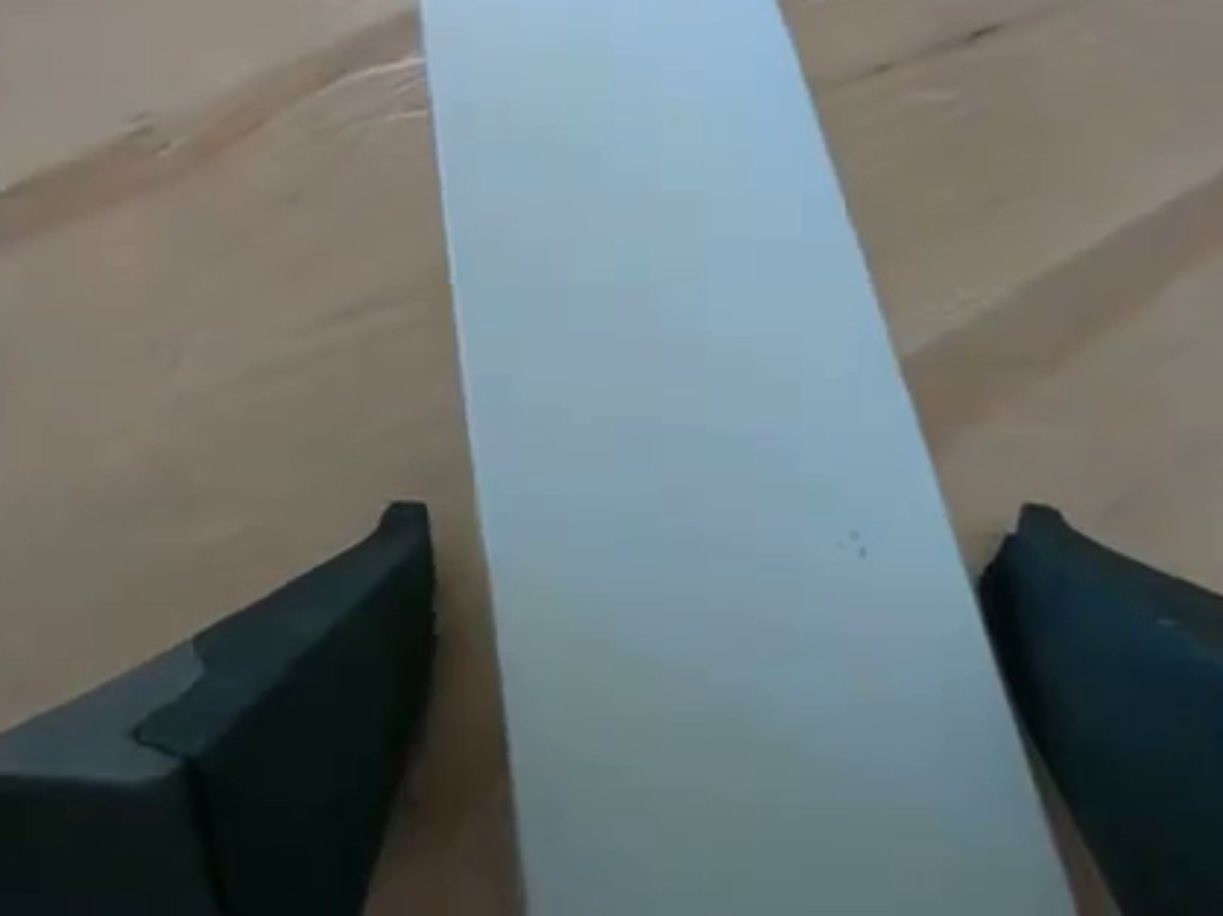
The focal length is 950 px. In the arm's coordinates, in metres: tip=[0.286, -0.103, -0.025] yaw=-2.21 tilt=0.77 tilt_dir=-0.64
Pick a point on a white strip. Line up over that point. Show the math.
White strip: pixel (674, 390)
Where the gripper would land: (708, 561)
Gap right in the image: about -0.003 m
Gap up in the image: about 0.016 m
Image right, in the arm's axes = (cos(yaw), sin(yaw)) = (cos(-2.21), sin(-2.21)) = (-0.597, -0.803)
Image up, in the arm's axes = (-sin(yaw), cos(yaw)) = (0.803, -0.597)
Move = gap right * image right + gap up * image up = -0.003 * (-0.597, -0.803) + 0.016 * (0.803, -0.597) = (0.015, -0.007) m
New position = tip + move = (0.286, -0.103) + (0.015, -0.007) = (0.301, -0.110) m
Length of the move = sqrt(0.015^2 + (-0.007)^2) = 0.017 m
Already lined up (within 0.02 m)? 0.017 < 0.02, so yes
